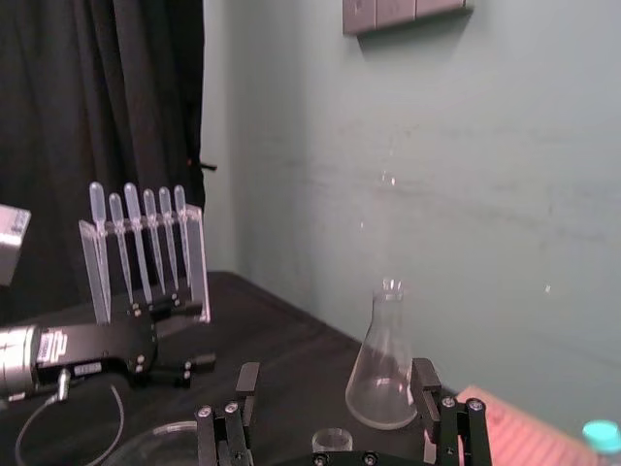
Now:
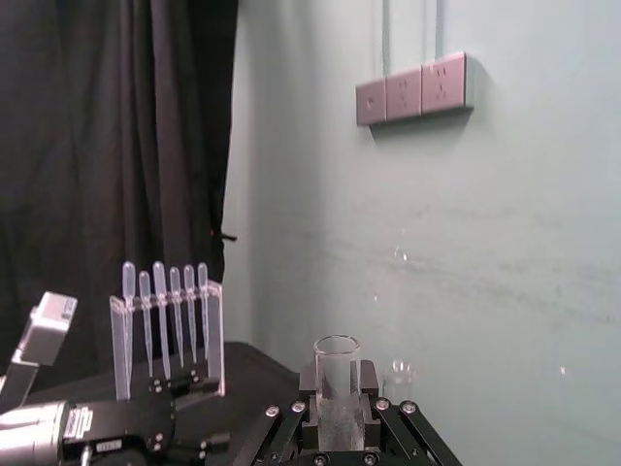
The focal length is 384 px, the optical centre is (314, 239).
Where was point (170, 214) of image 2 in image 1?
[141, 138]
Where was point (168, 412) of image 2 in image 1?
[149, 334]
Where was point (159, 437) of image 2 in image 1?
[141, 359]
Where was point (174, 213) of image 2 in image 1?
[146, 137]
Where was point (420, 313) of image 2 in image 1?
[407, 238]
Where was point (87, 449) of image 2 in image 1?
[64, 372]
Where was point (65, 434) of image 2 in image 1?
[38, 358]
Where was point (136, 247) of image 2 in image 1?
[108, 178]
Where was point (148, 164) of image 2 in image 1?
[113, 83]
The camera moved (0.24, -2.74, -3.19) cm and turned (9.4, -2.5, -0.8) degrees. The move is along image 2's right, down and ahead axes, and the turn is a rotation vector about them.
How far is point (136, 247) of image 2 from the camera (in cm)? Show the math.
Same point in image 1: (108, 178)
Lens distortion: small
Corrected for the turn = (108, 178) rotated by (-9.4, 2.5, 0.8) degrees = (132, 239)
Shift in y = 239 - 247 = -8 px, too small to triangulate
Depth by eye ≈ 101.5 cm
